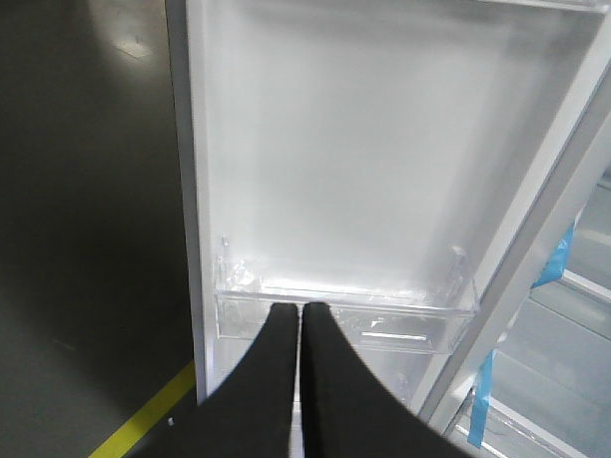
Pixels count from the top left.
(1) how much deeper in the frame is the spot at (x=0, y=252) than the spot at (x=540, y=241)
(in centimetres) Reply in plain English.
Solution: Around 93.0 centimetres deeper.
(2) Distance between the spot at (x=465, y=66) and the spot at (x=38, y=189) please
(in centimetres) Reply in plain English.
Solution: Estimated: 166.0 centimetres.
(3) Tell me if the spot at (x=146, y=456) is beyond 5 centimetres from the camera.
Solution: Yes.
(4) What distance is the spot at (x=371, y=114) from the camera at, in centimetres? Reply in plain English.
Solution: About 44.6 centimetres.
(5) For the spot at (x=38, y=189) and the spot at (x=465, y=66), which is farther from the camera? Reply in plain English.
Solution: The spot at (x=38, y=189) lies farther out.
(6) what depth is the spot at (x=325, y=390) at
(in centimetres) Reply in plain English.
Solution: 8.1 centimetres, roughly.
